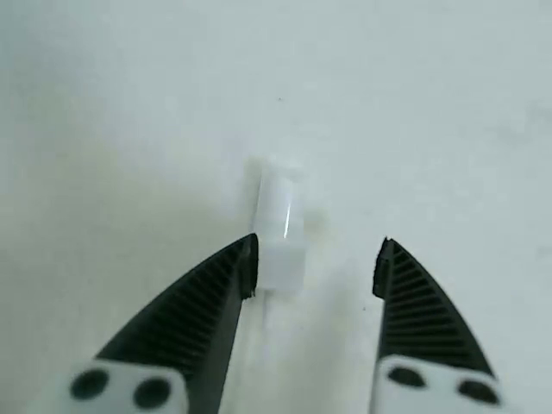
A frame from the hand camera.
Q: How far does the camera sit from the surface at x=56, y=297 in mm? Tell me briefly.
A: Roughly 168 millimetres.
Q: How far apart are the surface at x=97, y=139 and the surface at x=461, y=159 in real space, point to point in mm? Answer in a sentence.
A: I get 155 millimetres.
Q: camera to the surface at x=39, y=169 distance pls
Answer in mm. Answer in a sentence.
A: It's 165 millimetres away.
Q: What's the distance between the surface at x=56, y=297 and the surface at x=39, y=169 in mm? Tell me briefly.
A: roughly 55 millimetres
